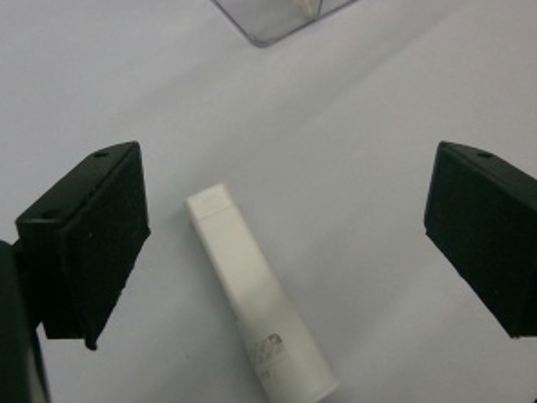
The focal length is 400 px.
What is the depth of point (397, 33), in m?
0.236
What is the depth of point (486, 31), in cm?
23.8
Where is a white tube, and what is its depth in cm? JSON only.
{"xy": [293, 371], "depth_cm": 13.5}
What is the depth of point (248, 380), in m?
0.153
